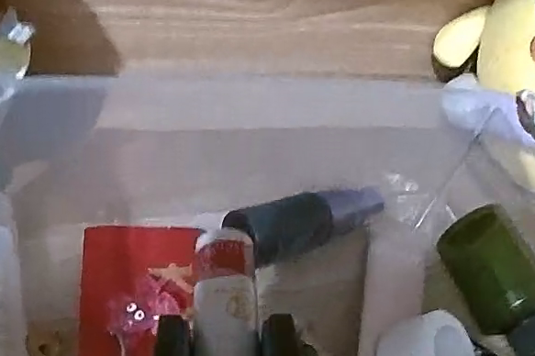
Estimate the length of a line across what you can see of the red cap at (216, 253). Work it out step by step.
Actual span ≈ 1.4 cm
Endpoints: (194, 255), (252, 252)
Span in pixels = sqrt((252 - 194)^2 + (255 - 252)^2) = 58 px
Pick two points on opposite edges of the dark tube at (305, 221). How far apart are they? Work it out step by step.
Actual span ≈ 2.6 cm
Endpoints: (298, 194), (313, 250)
Span in pixels = sqrt((313 - 298)^2 + (250 - 194)^2) = 58 px
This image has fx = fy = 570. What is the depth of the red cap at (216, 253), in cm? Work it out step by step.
Distance = focal length * actual span / span in pixels = 570 * 1.4 / 58 = 13.8 cm
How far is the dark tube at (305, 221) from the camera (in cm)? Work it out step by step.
Distance = focal length * actual span / span in pixels = 570 * 2.6 / 58 = 25.6 cm
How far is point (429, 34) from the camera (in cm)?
37.9
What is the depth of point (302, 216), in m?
0.240
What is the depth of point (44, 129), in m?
0.198
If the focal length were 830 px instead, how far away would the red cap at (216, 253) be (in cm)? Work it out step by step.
Distance = focal length * actual span / span in pixels = 830 * 1.4 / 58 = 20.0 cm
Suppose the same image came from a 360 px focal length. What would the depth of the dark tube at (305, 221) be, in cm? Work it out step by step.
Distance = focal length * actual span / span in pixels = 360 * 2.6 / 58 = 16.1 cm
